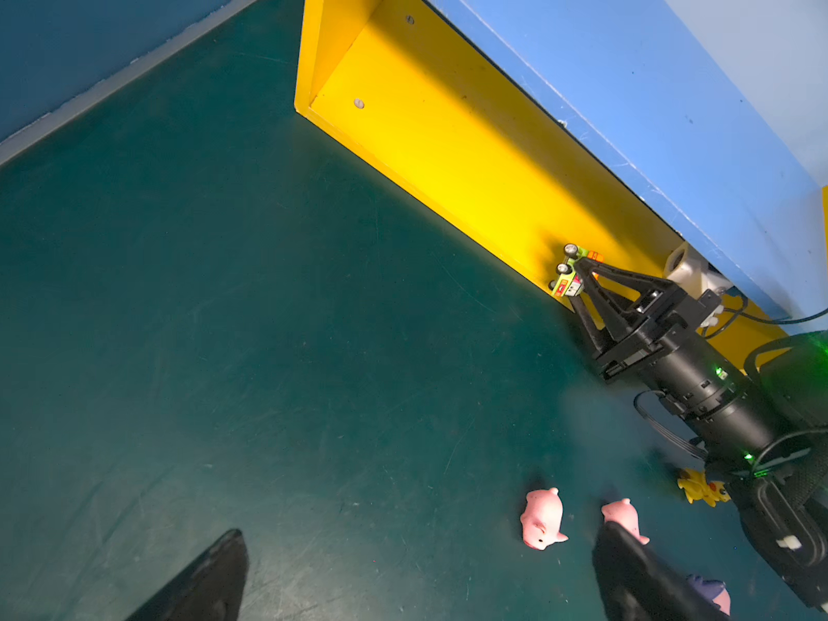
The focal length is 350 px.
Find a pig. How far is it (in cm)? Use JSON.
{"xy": [541, 518], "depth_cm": 29.1}
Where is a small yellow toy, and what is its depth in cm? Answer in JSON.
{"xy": [689, 477], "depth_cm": 38.8}
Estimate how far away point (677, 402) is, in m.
0.278
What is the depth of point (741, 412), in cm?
25.5
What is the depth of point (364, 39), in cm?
32.0
